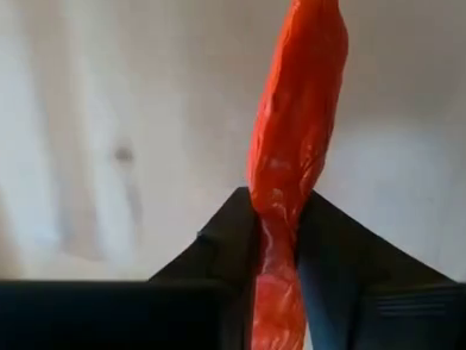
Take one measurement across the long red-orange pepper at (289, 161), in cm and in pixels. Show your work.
True size ≈ 1.6 cm
Endpoints: (250, 156), (323, 167)
Size in pixels = √((323 − 250)² + (167 − 156)²) = 74 px
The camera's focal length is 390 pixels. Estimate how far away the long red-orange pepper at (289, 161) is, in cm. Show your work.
Distance = focal length × true size ÷ size in pixels = 390 × 1.6 ÷ 74 = 8.4 cm
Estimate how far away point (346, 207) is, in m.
0.134
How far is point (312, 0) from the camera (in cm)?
7.2
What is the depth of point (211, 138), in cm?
13.7
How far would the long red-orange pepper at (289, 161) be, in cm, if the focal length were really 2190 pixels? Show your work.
Distance = focal length × true size ÷ size in pixels = 2190 × 1.6 ÷ 74 = 47.4 cm
